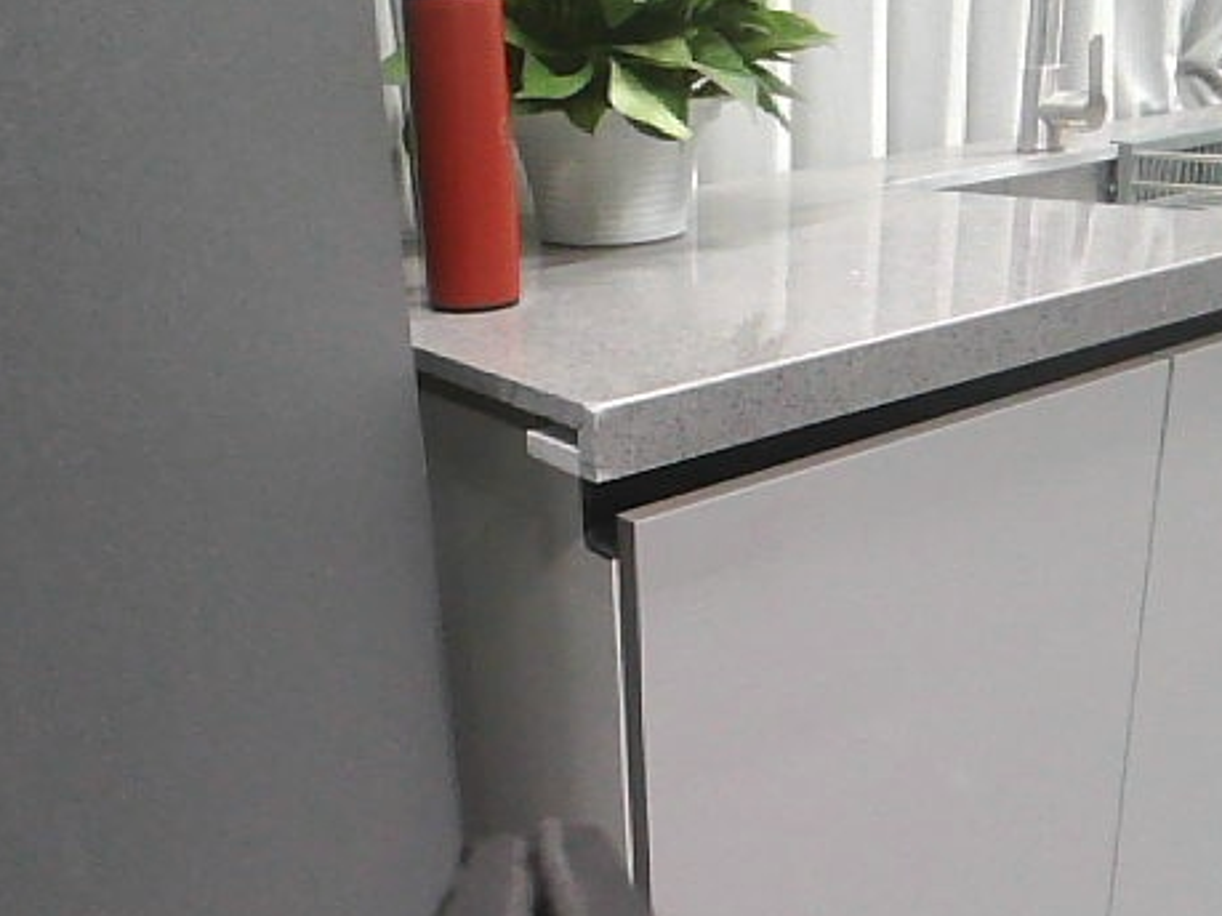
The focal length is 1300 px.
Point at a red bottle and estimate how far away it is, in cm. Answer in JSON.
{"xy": [453, 6], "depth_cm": 92.4}
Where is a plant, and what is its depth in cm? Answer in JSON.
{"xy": [637, 33], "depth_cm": 117.8}
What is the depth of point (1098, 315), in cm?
90.6
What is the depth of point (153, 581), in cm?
57.9
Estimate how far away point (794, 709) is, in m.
0.894
